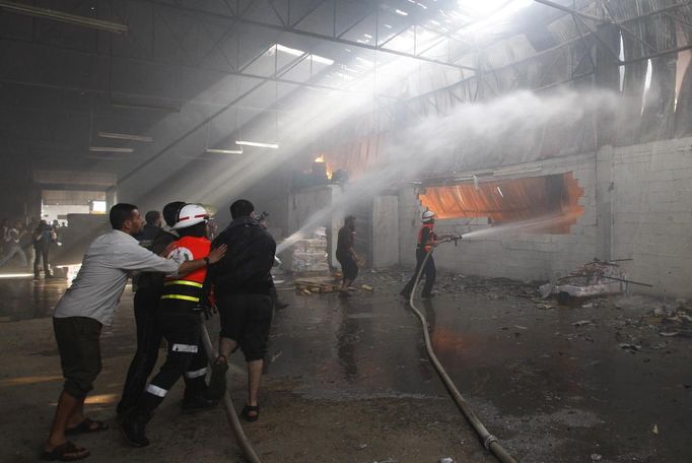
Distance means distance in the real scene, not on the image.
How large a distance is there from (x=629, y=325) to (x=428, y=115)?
34.5 feet

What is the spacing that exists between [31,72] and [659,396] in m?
17.7

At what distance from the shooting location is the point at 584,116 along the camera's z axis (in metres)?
9.73

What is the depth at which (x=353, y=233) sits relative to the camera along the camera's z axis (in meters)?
9.25

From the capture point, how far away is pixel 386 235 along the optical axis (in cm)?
1403

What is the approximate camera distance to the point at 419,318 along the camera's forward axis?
6.52 m

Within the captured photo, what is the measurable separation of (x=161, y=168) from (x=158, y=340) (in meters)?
19.6

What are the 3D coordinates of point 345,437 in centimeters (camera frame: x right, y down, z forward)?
(0, 152, 304)

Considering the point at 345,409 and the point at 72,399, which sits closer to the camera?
the point at 72,399

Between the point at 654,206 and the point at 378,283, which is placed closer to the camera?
the point at 654,206

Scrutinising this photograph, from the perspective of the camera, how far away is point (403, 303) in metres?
8.37

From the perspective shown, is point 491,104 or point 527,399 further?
point 491,104

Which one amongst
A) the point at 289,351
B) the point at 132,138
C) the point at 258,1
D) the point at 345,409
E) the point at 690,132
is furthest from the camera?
the point at 132,138

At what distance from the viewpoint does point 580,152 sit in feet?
31.5

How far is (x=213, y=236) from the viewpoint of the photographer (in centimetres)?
930

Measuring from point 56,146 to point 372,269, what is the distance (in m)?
15.1

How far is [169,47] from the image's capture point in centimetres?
1311

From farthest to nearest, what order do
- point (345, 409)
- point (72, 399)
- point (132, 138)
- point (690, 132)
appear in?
point (132, 138) → point (690, 132) → point (345, 409) → point (72, 399)

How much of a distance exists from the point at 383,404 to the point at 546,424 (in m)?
1.30

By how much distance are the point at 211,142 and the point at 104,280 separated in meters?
17.7

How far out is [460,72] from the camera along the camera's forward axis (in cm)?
1379

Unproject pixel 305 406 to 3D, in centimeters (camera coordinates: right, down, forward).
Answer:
(-35, 153, 360)

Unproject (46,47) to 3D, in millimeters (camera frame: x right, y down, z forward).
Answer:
(-8664, -5322, 11922)
